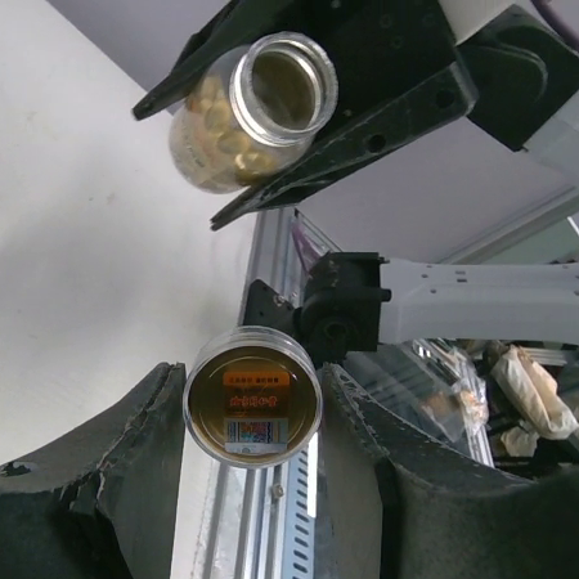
How much is the width of the bottle @ <255, 112>, in millimeters? Roughly is fine. Answer: 48mm
